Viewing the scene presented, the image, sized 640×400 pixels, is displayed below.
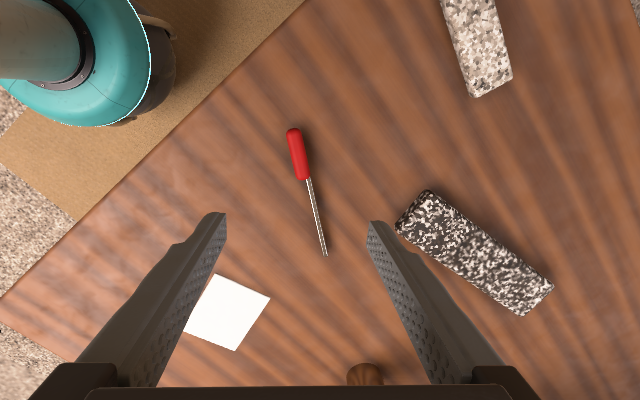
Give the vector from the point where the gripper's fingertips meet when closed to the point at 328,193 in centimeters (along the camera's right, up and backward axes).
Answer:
(2.5, 2.7, -26.3)

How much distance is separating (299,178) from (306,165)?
2.0 cm

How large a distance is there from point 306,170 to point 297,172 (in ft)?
0.041

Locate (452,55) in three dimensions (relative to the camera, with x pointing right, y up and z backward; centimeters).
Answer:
(17.3, 18.9, -37.8)

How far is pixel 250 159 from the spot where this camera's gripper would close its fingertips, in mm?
262

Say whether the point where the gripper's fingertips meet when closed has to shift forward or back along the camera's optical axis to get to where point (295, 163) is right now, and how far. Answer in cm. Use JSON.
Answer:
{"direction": "forward", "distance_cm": 22.3}

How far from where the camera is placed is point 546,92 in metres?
0.404

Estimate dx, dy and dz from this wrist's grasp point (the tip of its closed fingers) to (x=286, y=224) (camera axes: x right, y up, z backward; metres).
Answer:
(-0.039, -0.020, -0.274)

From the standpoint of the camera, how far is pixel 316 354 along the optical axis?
534mm

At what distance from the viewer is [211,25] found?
3.195 feet

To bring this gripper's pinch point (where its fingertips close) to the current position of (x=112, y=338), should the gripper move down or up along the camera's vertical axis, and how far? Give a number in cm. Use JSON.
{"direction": "down", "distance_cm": 1.8}

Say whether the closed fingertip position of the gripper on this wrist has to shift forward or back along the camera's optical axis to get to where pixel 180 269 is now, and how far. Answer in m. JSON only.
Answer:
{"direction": "back", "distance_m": 0.062}

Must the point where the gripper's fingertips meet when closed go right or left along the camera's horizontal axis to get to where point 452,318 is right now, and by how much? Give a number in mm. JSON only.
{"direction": "right", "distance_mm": 55}

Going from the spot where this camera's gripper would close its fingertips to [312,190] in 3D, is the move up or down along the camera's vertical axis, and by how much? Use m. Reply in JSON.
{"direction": "up", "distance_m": 0.031}

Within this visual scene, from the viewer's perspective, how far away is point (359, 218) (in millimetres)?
447

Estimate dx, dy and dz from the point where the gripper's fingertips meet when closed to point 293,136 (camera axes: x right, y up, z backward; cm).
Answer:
(-2.2, 10.0, -21.0)

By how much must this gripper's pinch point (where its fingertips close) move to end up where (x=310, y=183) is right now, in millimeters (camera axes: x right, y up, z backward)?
(-1, 40, -240)

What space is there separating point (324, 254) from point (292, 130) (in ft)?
0.633

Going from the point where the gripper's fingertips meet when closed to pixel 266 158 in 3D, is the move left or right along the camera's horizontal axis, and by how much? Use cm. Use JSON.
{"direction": "left", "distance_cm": 6.3}

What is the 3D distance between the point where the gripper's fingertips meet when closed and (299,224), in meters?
0.277
